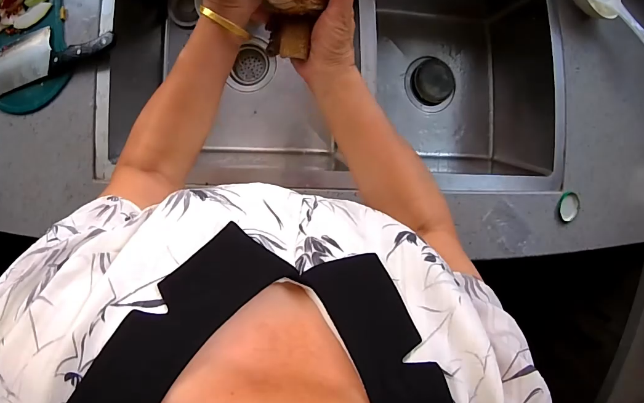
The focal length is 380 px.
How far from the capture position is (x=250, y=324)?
0.668ft

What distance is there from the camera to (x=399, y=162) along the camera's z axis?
369mm

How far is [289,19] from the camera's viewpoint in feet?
1.101

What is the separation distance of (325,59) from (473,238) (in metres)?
0.371

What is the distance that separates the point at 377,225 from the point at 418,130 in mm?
495

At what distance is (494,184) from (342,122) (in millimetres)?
316

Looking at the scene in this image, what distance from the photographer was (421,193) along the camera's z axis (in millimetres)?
374

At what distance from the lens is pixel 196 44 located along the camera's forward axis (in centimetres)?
30.8

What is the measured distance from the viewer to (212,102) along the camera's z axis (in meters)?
0.348

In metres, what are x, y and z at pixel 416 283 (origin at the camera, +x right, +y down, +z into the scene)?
(0.066, 0.057, 0.255)

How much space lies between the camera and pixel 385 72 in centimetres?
71.6

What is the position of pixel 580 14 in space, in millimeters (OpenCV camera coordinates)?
(488, -305, 507)

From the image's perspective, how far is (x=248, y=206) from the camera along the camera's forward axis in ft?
0.959

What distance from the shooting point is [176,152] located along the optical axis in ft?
1.157

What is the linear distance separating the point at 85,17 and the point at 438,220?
1.854ft

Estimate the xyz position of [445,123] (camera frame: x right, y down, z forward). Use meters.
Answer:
(0.258, -0.153, 0.747)

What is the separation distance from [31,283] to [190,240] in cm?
10.8
